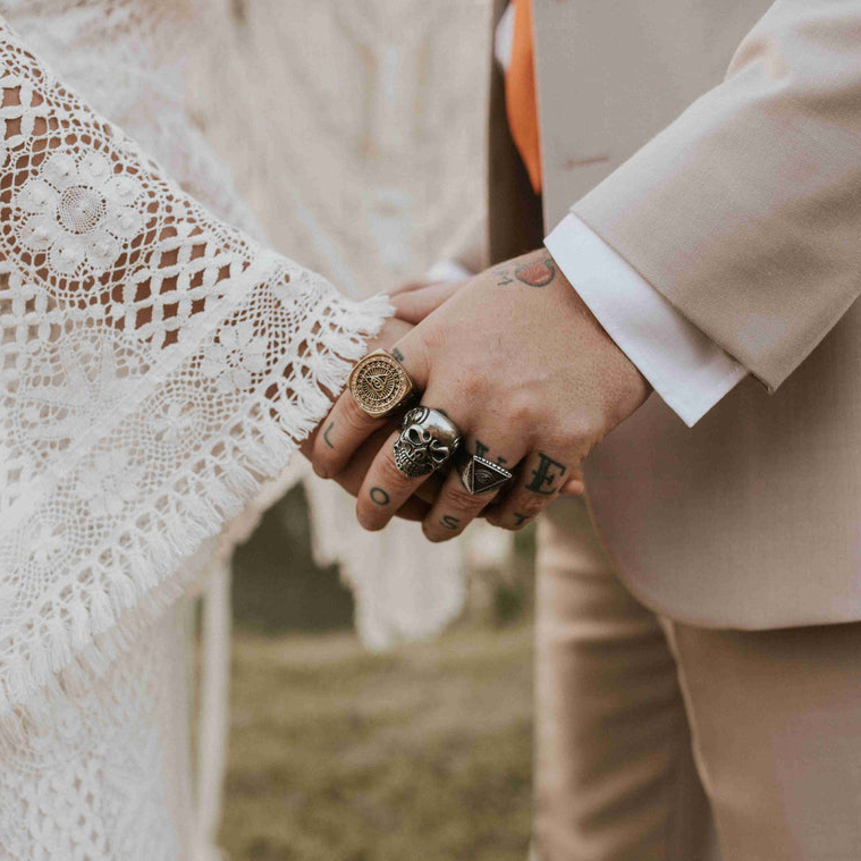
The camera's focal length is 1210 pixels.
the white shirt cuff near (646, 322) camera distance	45.8 centimetres.
